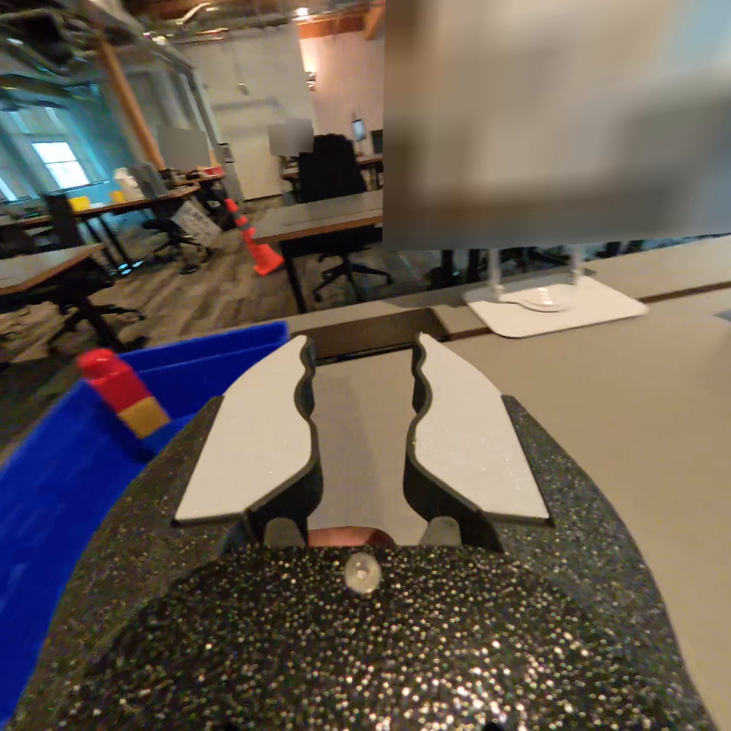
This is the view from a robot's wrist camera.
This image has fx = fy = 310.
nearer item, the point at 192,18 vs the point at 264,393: The point at 264,393
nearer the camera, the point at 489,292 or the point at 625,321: The point at 625,321
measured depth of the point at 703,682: 17 cm
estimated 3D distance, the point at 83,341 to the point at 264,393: 333 cm
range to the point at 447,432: 8 cm
